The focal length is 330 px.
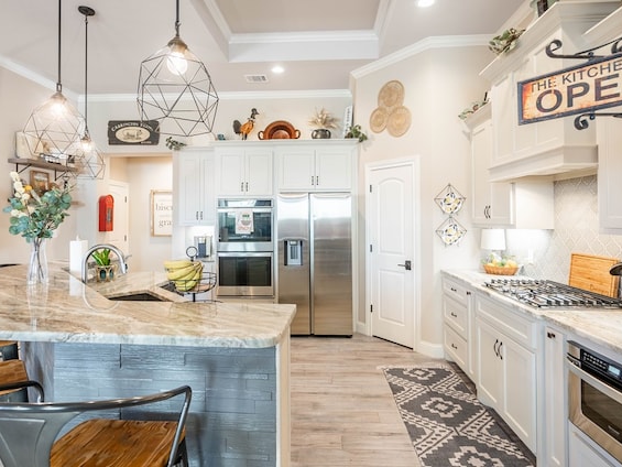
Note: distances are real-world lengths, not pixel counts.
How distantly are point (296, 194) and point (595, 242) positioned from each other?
2.94 m

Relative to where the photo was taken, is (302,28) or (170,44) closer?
(170,44)

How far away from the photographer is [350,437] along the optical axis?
7.13 feet

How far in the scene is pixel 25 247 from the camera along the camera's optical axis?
4.20 metres

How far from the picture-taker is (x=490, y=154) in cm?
276

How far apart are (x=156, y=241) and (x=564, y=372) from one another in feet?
21.1

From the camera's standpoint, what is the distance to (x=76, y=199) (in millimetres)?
5108

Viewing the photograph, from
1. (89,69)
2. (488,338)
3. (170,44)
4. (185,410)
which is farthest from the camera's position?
(89,69)

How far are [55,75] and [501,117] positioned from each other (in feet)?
17.2

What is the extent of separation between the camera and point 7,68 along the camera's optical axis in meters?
4.05

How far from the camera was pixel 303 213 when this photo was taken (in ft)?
13.5

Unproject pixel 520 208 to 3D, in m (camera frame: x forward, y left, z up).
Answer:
(2.53, -1.65, 0.20)

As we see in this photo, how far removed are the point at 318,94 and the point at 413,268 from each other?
280 centimetres

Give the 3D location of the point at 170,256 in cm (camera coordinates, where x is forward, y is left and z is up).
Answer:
(651, 269, -43)

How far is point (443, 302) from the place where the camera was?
10.9 ft

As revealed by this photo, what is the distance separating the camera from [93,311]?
4.58 feet

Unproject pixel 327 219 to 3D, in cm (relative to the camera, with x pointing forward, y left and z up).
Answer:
(410, -22, 17)

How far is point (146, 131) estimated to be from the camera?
4962 millimetres

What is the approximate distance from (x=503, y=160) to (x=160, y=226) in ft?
19.2

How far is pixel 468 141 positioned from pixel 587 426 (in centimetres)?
270

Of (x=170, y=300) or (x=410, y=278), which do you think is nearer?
(x=170, y=300)

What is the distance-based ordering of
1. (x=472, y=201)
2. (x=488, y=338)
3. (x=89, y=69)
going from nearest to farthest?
(x=488, y=338) → (x=472, y=201) → (x=89, y=69)

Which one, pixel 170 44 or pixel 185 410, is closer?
pixel 185 410
